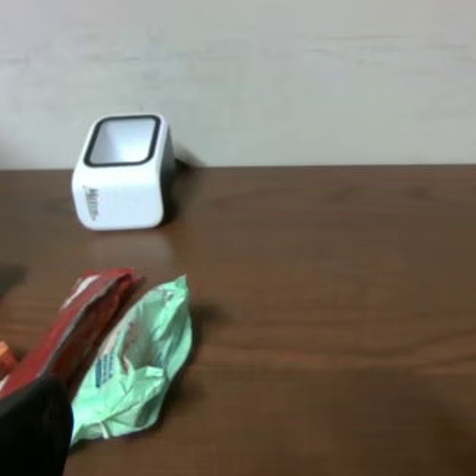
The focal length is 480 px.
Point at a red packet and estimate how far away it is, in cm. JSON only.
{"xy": [103, 288], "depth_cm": 36.1}
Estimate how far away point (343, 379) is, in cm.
31.0
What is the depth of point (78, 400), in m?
0.271
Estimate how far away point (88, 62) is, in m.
0.562
